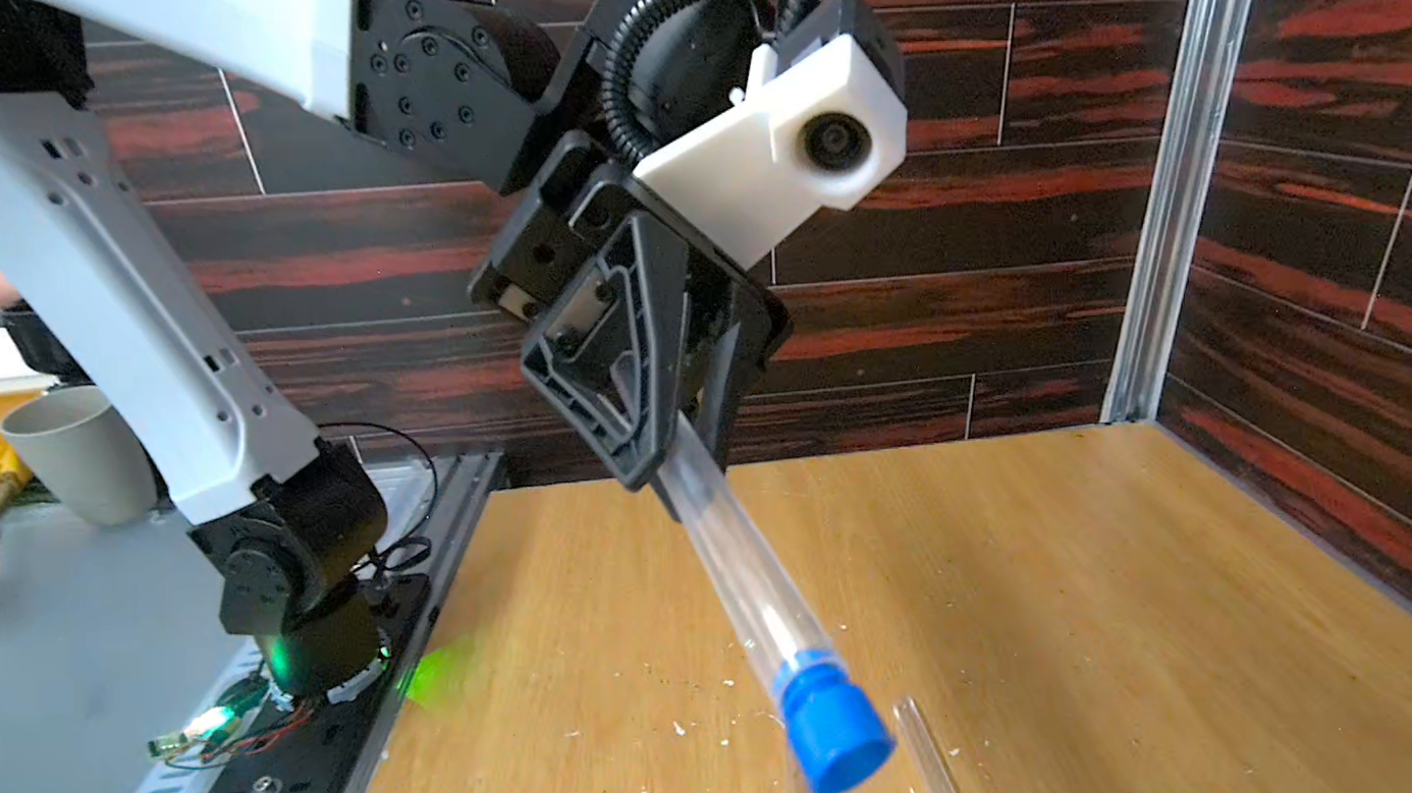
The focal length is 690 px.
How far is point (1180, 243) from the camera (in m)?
0.709
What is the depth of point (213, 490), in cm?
37.8
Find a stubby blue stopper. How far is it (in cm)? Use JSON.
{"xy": [844, 745], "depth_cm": 11.6}
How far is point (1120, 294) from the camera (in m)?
0.762
